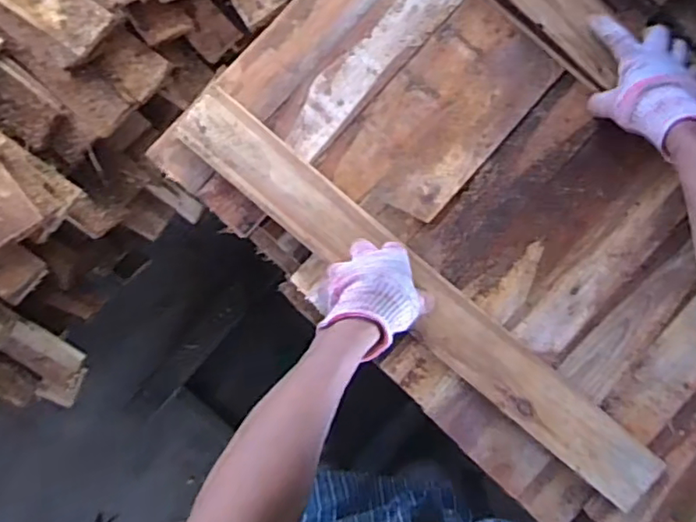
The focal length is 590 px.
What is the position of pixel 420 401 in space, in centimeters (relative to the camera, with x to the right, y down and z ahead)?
(8.3, 15.8, 66.1)

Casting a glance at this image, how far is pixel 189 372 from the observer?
1387mm

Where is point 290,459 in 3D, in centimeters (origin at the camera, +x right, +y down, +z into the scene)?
(-4.0, 14.2, 43.3)

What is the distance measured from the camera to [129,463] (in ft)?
4.704

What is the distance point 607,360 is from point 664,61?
0.329 meters

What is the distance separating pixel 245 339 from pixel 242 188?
2.478 feet

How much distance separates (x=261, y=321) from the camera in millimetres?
1339

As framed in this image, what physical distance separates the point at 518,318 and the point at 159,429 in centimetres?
102.5

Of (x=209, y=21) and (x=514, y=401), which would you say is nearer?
(x=514, y=401)

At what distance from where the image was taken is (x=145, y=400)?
1396 mm

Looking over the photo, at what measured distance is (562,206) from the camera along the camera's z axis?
652mm

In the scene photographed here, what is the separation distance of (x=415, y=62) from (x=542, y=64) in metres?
0.146

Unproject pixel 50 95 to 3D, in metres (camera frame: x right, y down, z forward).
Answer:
(-0.428, -0.241, 0.889)

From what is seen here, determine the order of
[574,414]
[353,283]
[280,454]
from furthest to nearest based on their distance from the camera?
1. [574,414]
2. [353,283]
3. [280,454]

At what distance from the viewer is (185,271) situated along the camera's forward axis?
1331mm

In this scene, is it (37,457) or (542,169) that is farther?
(37,457)

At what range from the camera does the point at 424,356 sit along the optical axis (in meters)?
0.657

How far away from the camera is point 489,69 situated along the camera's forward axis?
659 millimetres

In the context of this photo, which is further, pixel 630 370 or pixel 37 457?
pixel 37 457

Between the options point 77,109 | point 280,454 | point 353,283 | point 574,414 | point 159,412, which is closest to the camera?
point 280,454

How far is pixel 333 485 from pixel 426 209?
461 millimetres

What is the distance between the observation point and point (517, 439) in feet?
2.146

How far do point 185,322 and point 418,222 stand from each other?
0.837m
